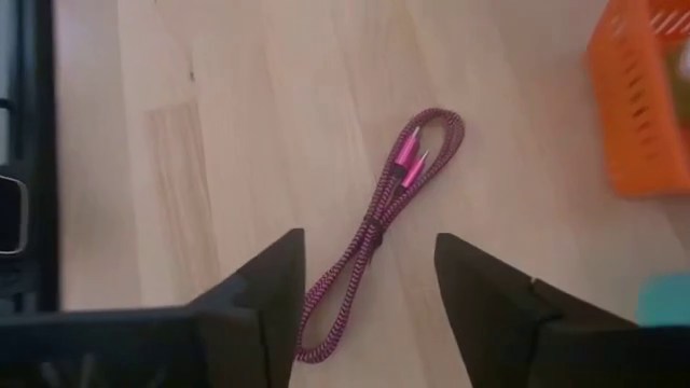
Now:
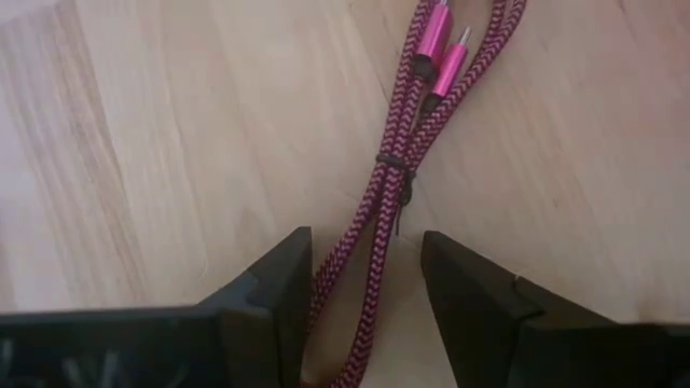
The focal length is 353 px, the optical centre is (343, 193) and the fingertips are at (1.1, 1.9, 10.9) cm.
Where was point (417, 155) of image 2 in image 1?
[388, 219]
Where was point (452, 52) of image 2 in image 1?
[417, 164]
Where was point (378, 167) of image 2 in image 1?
[364, 223]
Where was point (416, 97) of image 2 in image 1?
[391, 186]
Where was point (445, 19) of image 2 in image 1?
[413, 146]
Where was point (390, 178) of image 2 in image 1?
[370, 231]
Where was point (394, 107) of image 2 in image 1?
[377, 190]
